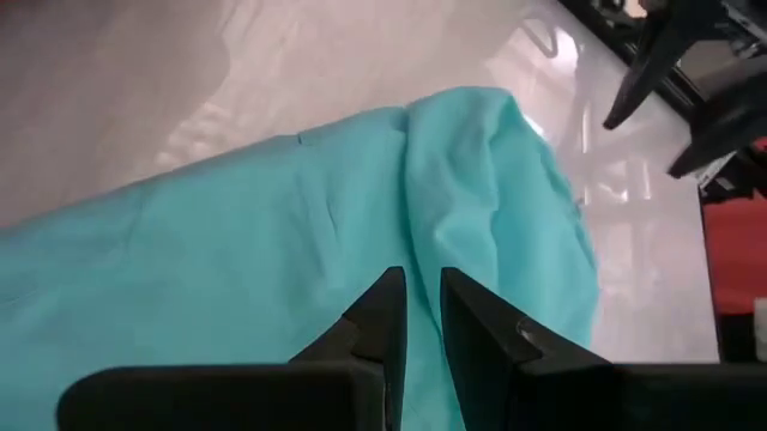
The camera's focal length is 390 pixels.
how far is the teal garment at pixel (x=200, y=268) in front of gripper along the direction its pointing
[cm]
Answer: 7.1 cm
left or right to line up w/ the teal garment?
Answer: left
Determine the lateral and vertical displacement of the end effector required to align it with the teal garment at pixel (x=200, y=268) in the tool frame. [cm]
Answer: 10.1 cm left, 3.1 cm down
